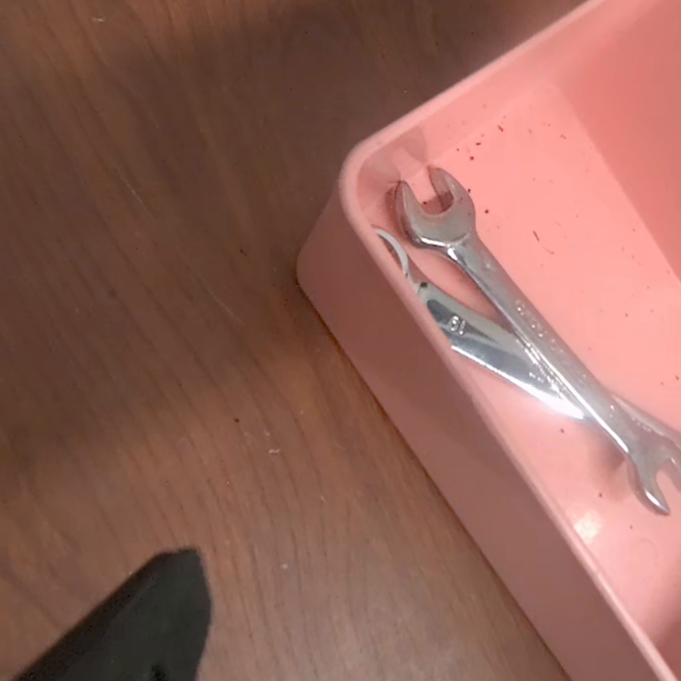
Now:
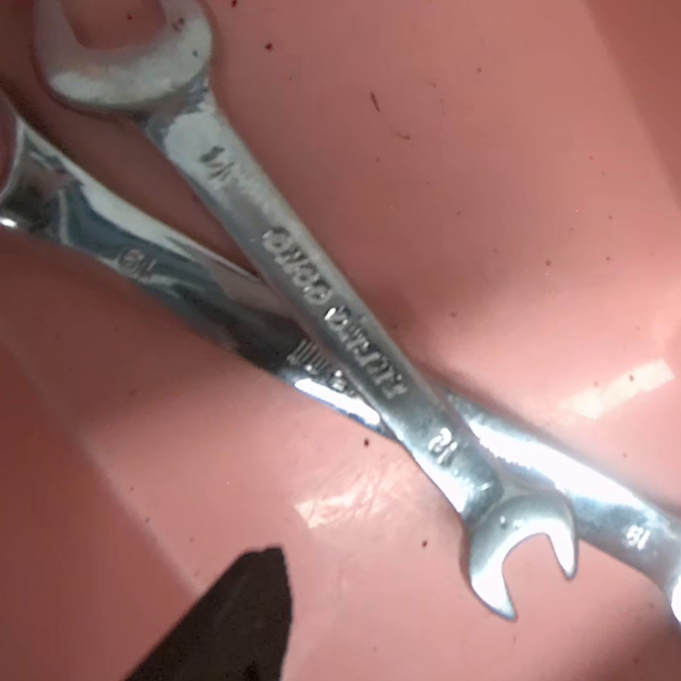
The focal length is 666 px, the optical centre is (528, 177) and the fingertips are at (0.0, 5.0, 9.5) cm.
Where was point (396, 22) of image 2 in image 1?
[540, 194]
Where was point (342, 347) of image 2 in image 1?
[554, 365]
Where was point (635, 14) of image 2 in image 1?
[648, 176]
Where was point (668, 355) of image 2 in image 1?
out of view
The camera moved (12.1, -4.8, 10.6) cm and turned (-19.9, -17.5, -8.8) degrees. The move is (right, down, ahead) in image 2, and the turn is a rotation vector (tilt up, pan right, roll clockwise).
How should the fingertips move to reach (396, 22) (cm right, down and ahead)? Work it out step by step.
Same point in image 1: (540, 194)
Lens distortion: small
Without the rotation = (540, 194) rotated by (19.9, 17.5, 8.8) degrees = (775, -33)
Disparity in x = 775 - 396 = 379 px
Pixels from centre = 775 - 528 = 247 px
Depth = (focal length * move right - pixels from centre * move ahead) / disparity = (666 * 12.1 - 247 * 10.6) / 379 = (8058.6 - 2618.2) / 379 = 5440.4 / 379 = 14.4 cm
Right of the camera: about -2.8 cm
Down from the camera: about -3.1 cm
Offset = (right, down, depth) - fingertips = (-2.8, -3.1, 14.4) - (0.0, 5.0, 9.5) = (-2.8, -8.1, 4.9) cm
Is that point where the fingertips would close? no
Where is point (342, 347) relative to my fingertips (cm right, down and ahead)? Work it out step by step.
Same point in image 1: (554, 365)
Lens distortion: small
Without the rotation = (554, 365) rotated by (19.9, 17.5, 8.8) degrees = (751, 150)
Disparity in x = 751 - 342 = 409 px
Pixels from centre = 751 - 528 = 223 px
Depth = (focal length * move right - pixels from centre * move ahead) / disparity = (666 * 12.1 - 223 * 10.6) / 409 = (8058.6 - 2363.8) / 409 = 5694.8 / 409 = 13.9 cm
Right of the camera: about -3.9 cm
Down from the camera: about 3.3 cm
Offset = (right, down, depth) - fingertips = (-3.9, 3.3, 13.9) - (0.0, 5.0, 9.5) = (-3.9, -1.7, 4.4) cm
Is that point where the fingertips would close? no
